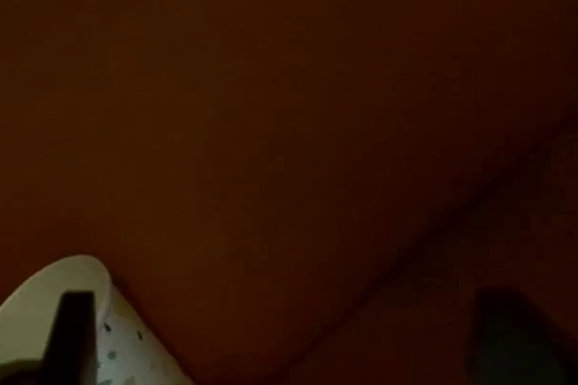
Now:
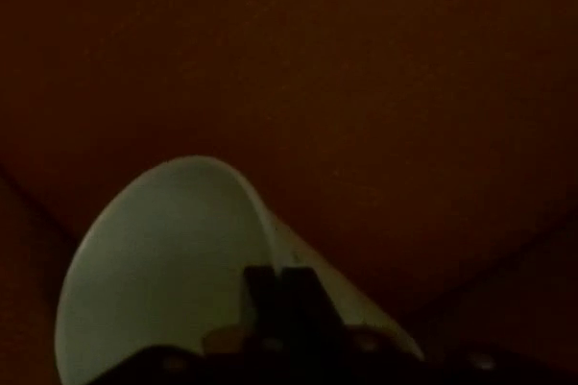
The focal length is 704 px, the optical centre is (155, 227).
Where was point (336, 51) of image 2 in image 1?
[154, 223]
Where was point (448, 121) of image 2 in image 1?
[238, 258]
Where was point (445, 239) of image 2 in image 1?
[259, 334]
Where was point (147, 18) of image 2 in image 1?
[33, 217]
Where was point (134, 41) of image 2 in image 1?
[28, 230]
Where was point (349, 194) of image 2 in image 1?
[185, 310]
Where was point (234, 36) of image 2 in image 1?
[89, 221]
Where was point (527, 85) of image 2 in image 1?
[283, 231]
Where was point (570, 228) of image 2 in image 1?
[343, 319]
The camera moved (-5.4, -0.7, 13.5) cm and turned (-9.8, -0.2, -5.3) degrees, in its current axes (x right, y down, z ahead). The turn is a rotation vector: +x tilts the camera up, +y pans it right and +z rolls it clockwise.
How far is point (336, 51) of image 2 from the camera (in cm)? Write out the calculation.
Match in image 1: (154, 223)
Lens distortion: small
With the camera's turn undone = (154, 223) rotated by (9.8, 0.2, 5.3) degrees = (162, 101)
Parallax in x = 162 − 336 = -174 px
Pixels from centre = 162 − 155 = 7 px
Depth = (focal length × move right − pixels from centre × move ahead) / parallax = (704 × (-5.4) − 7 × 13.5) / (-174) = (-3801.6 − 94.5) / (-174) = -3896.1 / (-174) = 22.4 cm
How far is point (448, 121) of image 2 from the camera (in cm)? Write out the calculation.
Match in image 1: (238, 258)
Lens distortion: small
With the camera's turn undone = (238, 258) rotated by (9.8, 0.2, 5.3) degrees = (243, 145)
Parallax in x = 243 − 448 = -205 px
Pixels from centre = 243 − 155 = 88 px
Depth = (focal length × move right − pixels from centre × move ahead) / parallax = (704 × (-5.4) − 88 × 13.5) / (-205) = (-3801.6 − 1188) / (-205) = -4989.6 / (-205) = 24.3 cm
